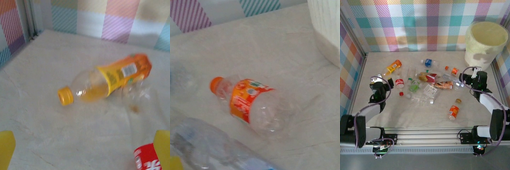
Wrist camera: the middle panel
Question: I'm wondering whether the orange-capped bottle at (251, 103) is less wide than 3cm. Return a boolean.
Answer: False

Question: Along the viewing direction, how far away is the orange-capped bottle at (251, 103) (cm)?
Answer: I'd estimate 22.2cm.

